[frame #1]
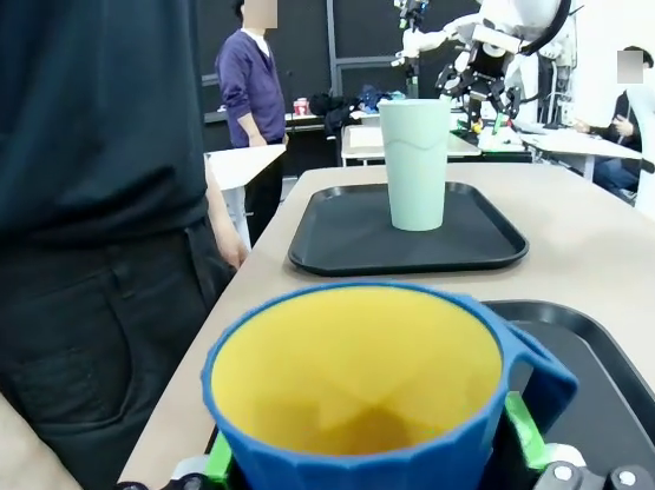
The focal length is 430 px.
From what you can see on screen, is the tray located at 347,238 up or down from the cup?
down

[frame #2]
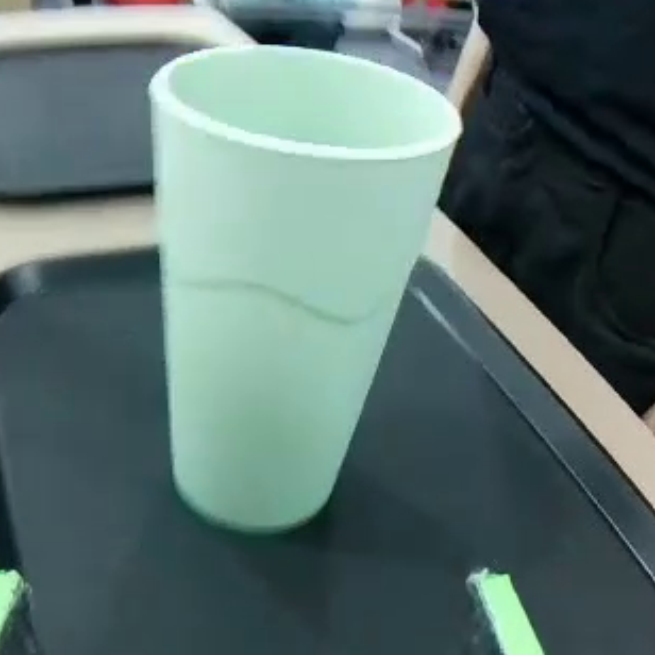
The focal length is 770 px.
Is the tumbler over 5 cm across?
yep

